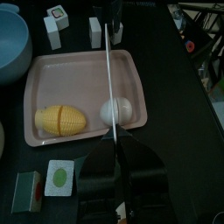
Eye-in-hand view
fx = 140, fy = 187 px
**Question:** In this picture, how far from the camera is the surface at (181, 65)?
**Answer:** About 311 mm

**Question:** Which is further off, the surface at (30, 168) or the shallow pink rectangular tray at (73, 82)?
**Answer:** The shallow pink rectangular tray at (73, 82)

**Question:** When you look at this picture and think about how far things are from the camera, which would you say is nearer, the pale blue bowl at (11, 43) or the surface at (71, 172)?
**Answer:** The surface at (71, 172)

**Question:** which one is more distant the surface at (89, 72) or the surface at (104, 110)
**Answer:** The surface at (89, 72)

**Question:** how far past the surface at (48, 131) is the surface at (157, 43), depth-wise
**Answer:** About 139 mm

